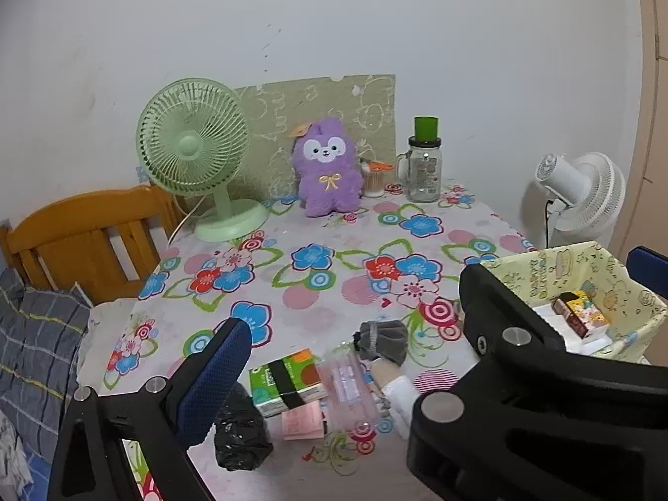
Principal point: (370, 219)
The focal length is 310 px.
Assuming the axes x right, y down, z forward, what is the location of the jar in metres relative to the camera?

(0.106, -0.135, 0.637)

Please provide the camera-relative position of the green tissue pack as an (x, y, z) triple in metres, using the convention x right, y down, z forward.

(-0.085, 0.141, 0.259)

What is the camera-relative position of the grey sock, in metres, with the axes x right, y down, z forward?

(0.009, 0.109, 0.299)

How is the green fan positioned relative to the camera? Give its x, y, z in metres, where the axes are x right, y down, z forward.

(-0.293, -0.134, 0.420)

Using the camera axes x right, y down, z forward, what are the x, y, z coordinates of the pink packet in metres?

(-0.027, 0.152, 0.272)

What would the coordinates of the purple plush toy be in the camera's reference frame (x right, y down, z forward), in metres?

(-0.095, -0.123, 0.608)

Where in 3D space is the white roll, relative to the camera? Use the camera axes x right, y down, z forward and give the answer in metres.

(0.026, 0.152, 0.261)

